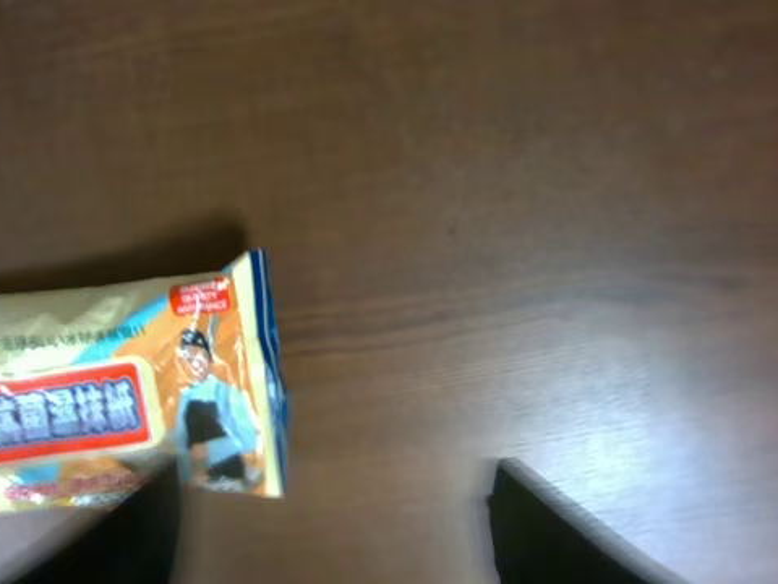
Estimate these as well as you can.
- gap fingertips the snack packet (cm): 22.5
